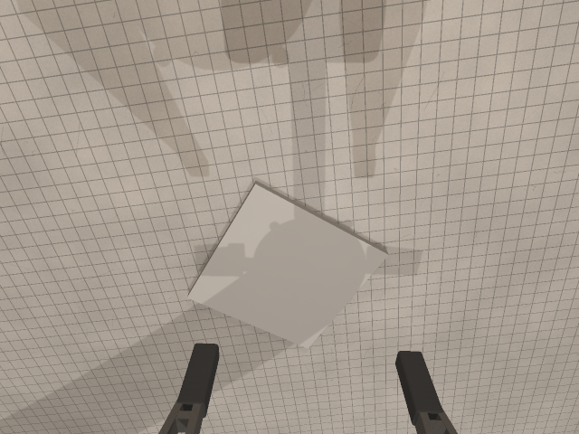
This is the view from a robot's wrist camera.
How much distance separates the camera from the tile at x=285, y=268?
roughly 20.4 centimetres

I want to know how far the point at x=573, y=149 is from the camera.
roughly 17.9 centimetres

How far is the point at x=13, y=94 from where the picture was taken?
roughly 16.3 centimetres

